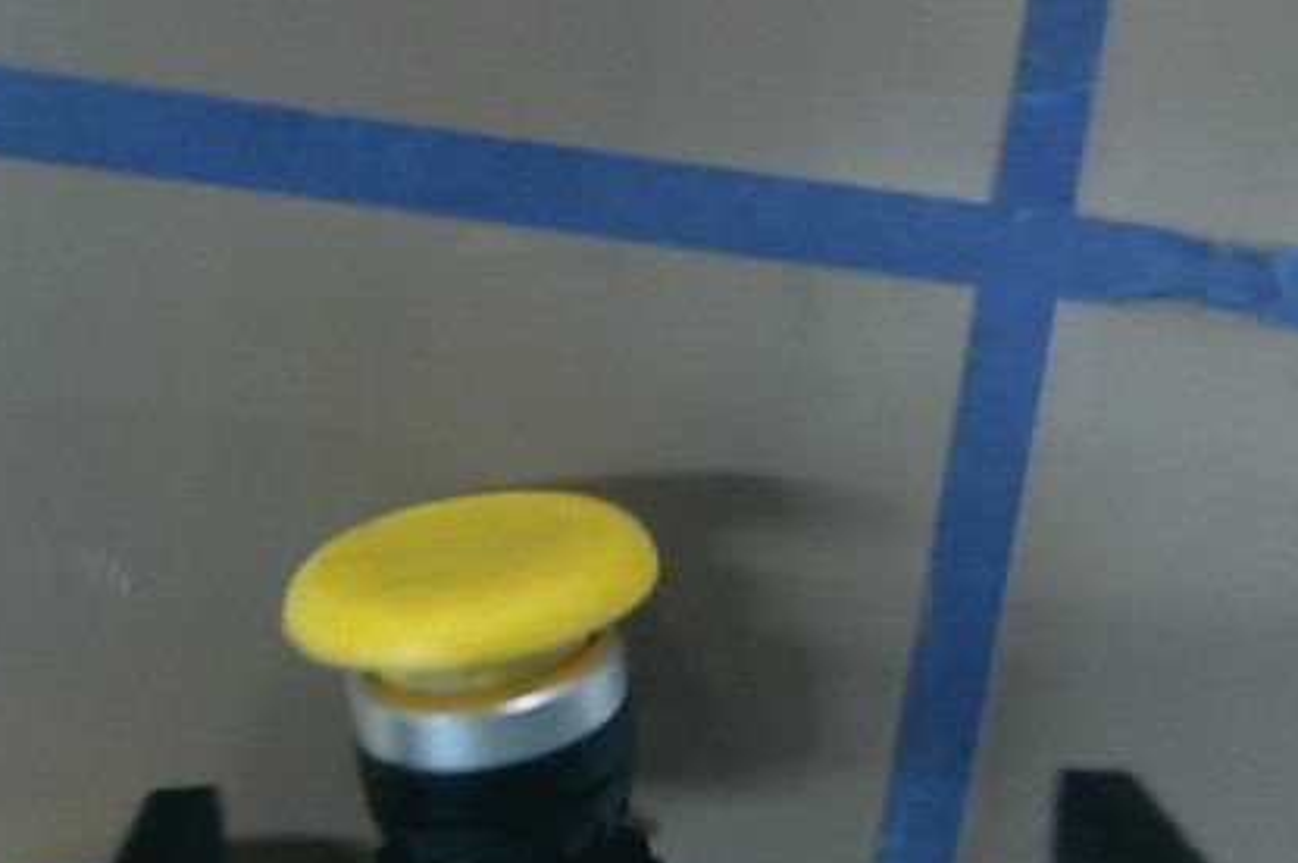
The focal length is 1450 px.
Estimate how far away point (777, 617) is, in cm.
16.9
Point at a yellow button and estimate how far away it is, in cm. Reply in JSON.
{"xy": [439, 592], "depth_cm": 13.6}
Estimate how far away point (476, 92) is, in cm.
16.2
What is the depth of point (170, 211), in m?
0.161
